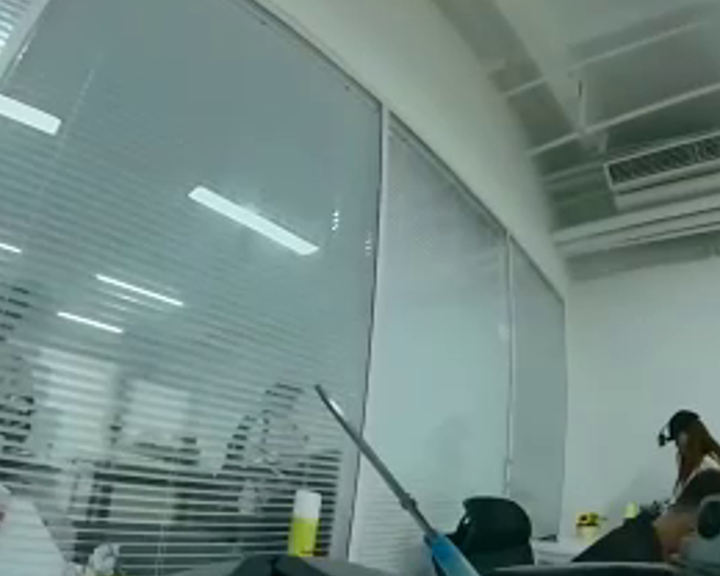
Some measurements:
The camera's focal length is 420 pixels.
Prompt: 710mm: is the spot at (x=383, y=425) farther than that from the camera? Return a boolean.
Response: True

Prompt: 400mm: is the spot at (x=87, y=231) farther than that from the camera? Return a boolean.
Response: True

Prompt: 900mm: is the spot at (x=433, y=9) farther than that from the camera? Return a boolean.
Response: True

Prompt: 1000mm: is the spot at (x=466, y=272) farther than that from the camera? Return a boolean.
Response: True

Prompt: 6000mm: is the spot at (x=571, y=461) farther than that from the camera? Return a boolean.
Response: False

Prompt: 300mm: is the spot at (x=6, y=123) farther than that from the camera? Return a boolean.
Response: True

